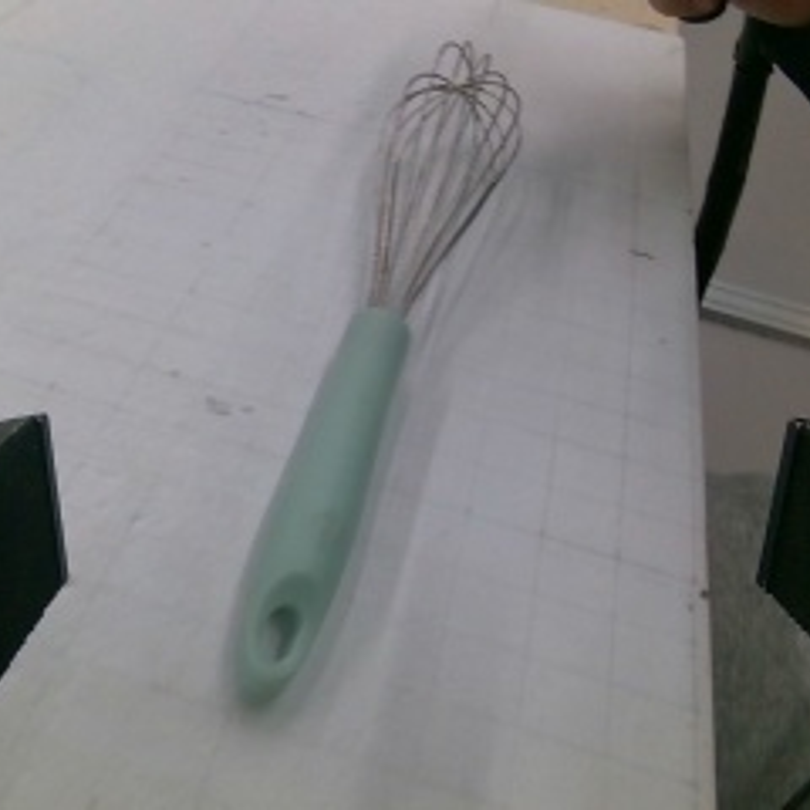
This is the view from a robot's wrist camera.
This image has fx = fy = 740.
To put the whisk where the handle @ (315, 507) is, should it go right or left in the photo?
Left

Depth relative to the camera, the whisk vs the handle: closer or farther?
Farther

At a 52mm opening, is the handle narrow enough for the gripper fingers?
Yes

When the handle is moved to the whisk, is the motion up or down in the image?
Up

